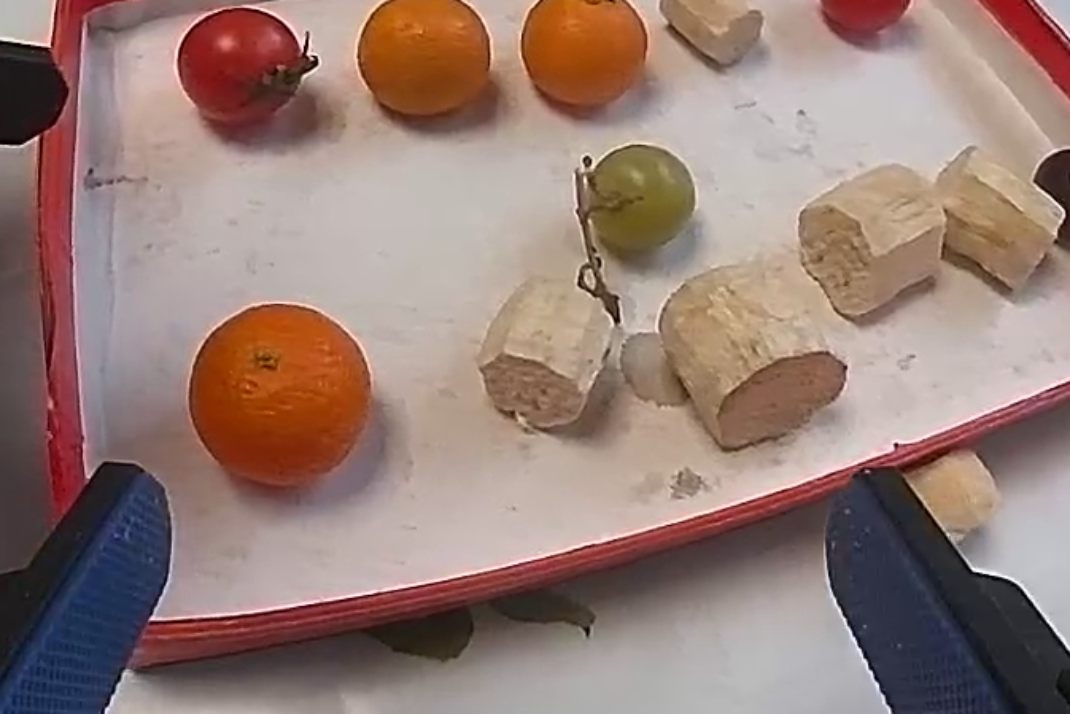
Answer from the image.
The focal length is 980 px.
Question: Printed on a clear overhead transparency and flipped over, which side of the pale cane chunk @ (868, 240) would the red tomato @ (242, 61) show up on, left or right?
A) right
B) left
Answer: A)

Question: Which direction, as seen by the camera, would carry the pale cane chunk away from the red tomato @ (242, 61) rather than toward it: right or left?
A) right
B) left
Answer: A)

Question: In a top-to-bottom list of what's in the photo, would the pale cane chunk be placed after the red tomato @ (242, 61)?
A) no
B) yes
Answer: B)

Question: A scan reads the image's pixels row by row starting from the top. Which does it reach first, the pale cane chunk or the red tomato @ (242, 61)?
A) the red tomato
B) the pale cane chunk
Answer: A)

